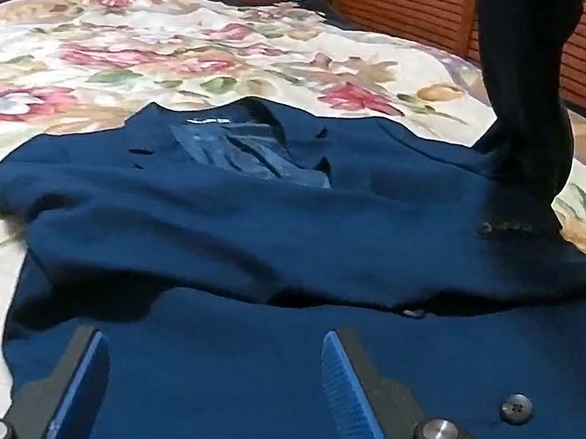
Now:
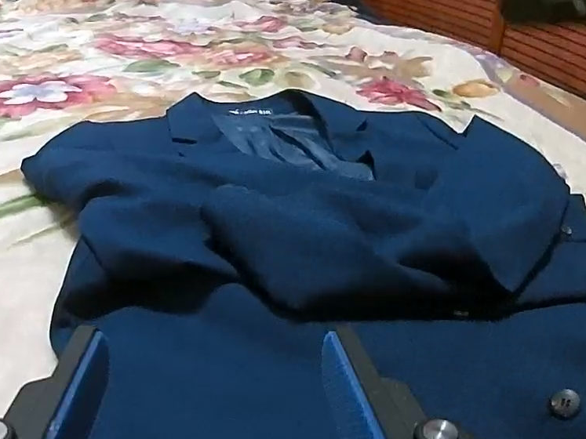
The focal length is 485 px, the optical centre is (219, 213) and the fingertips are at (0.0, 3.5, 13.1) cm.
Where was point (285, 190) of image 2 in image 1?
[239, 198]
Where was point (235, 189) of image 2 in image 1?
[189, 198]
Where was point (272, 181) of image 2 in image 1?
[226, 190]
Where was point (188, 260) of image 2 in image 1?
[130, 269]
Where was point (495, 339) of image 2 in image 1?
[451, 342]
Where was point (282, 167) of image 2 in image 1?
[237, 176]
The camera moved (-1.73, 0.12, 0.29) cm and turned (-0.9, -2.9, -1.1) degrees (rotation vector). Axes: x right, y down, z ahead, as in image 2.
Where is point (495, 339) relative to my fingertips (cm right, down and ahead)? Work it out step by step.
In image 1: (451, 342)
Lens distortion: too large to triangulate
Estimated depth ≈ 24.3 cm
Right of the camera ≈ 16.1 cm
Down from the camera ≈ 7.4 cm
Offset = (right, down, depth) − fingertips = (16.1, 7.4, 24.3) − (0.0, 3.5, 13.1) = (16.1, 3.9, 11.2) cm
Would the fingertips close on that exact spot? no
